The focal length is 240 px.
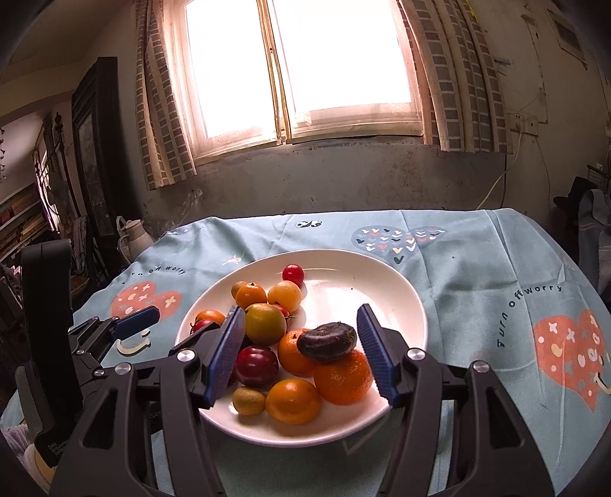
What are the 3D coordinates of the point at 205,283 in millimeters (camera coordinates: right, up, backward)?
(-150, -51, -336)

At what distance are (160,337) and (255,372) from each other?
0.541 ft

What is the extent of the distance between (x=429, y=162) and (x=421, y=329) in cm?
82.4

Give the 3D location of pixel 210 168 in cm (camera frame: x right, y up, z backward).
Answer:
(-45.7, 40.2, -105.2)

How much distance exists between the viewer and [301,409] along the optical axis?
0.135 meters

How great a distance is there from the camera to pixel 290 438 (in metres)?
0.123

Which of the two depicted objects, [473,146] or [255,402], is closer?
[255,402]

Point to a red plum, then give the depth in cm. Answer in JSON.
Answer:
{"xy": [256, 366], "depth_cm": 17.3}

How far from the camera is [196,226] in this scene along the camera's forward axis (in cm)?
59.7

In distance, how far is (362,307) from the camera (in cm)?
11.4

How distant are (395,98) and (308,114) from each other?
35.5cm

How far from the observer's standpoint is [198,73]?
90.9 centimetres

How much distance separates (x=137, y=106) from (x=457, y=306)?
129.7 centimetres

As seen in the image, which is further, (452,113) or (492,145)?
(492,145)

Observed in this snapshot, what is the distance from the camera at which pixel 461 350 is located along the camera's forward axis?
16.3 centimetres

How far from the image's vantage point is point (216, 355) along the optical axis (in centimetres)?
8.0

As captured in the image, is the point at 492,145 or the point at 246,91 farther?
the point at 246,91

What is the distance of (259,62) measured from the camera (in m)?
0.800

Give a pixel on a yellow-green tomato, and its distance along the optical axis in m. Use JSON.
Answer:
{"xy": [265, 324], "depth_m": 0.201}

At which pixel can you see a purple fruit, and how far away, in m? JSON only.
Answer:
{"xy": [327, 341], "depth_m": 0.151}

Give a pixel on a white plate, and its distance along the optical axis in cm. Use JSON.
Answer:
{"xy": [367, 275], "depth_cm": 28.2}
